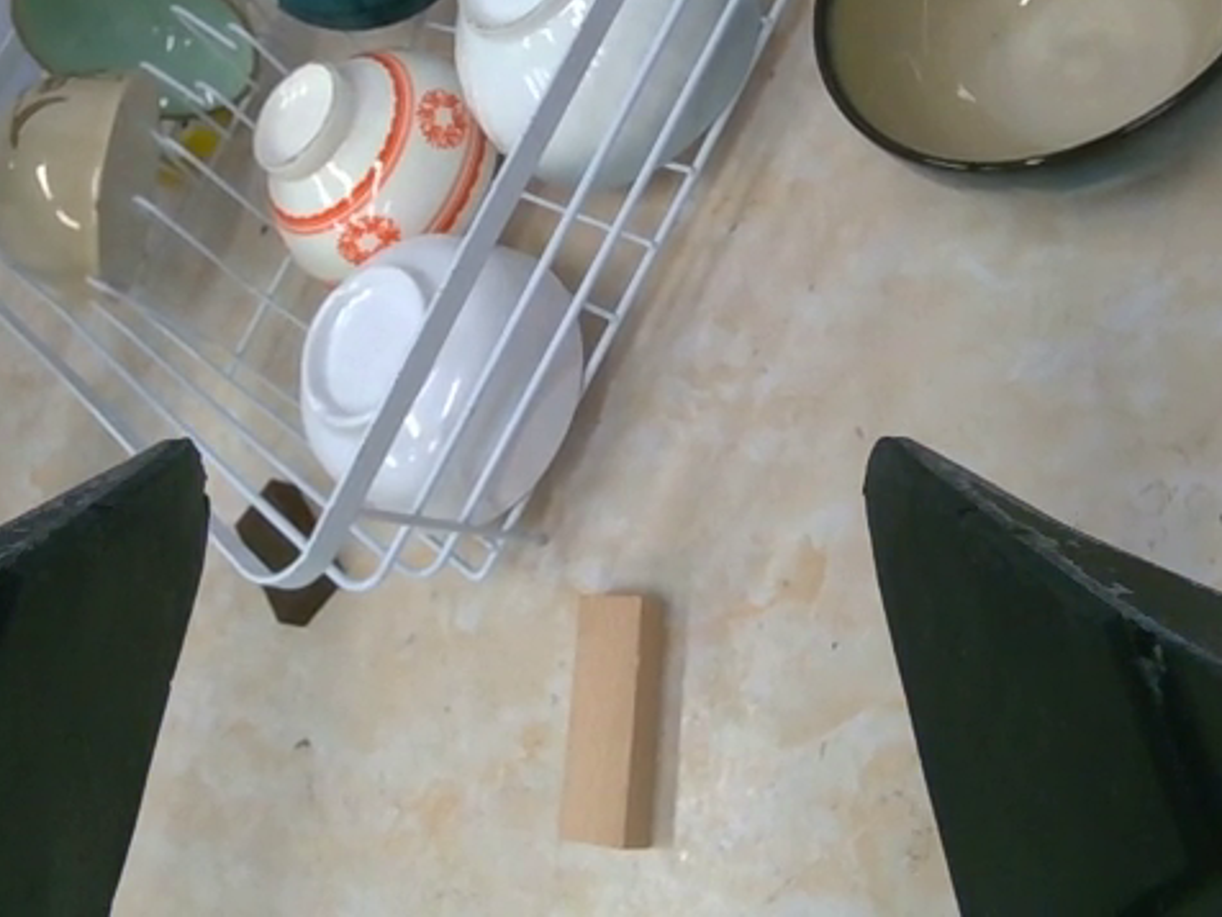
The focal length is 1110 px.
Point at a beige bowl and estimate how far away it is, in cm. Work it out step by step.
Location: (70, 145)
Edges: (56, 279), (73, 79)
Apparent span = sqrt((73 - 56)^2 + (279 - 79)^2) = 201 px
Physical span: about 9.1 cm
Depth = focal length * physical span / apparent span = 1110 * 9.1 / 201 = 50.3 cm
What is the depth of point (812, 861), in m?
0.310
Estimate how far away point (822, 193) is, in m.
0.386
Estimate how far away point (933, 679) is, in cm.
12.4
